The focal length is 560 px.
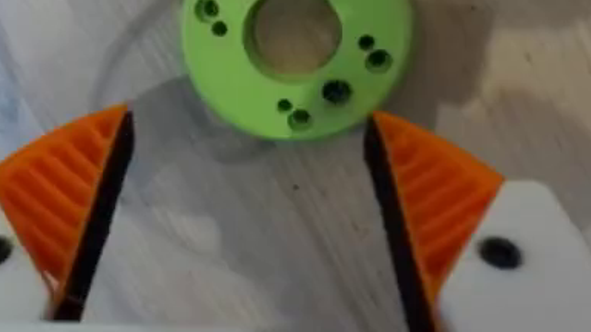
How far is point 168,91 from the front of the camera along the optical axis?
0.245m

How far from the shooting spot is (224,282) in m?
0.277

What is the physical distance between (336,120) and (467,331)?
0.356ft

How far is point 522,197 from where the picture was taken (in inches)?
6.69

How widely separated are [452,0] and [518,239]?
0.353 feet

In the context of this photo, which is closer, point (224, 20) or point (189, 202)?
point (224, 20)

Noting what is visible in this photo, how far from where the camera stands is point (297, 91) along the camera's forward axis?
221 mm

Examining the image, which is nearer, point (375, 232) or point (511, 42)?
point (511, 42)

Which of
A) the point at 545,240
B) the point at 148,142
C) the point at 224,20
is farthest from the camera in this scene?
the point at 148,142

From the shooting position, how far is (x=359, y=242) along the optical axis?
26.4 cm

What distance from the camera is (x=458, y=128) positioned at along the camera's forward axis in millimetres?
242

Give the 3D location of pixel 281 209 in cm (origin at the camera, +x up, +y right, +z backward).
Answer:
(-2.0, -0.7, -26.1)

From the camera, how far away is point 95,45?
241mm

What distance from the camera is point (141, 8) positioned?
0.765 ft

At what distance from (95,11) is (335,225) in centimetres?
14.4

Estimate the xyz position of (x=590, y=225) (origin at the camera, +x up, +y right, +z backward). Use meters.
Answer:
(-0.024, 0.122, -0.253)

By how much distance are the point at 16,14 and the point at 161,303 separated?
0.514 feet

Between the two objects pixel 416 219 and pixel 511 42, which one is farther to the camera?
pixel 511 42

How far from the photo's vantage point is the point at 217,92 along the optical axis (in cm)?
22.4

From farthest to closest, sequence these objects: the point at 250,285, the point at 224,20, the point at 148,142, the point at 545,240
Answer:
the point at 250,285 → the point at 148,142 → the point at 224,20 → the point at 545,240

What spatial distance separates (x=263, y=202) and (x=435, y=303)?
0.131 meters

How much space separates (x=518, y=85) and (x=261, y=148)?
0.354 feet

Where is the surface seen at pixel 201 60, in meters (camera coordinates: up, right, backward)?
(0.042, -0.037, -0.220)
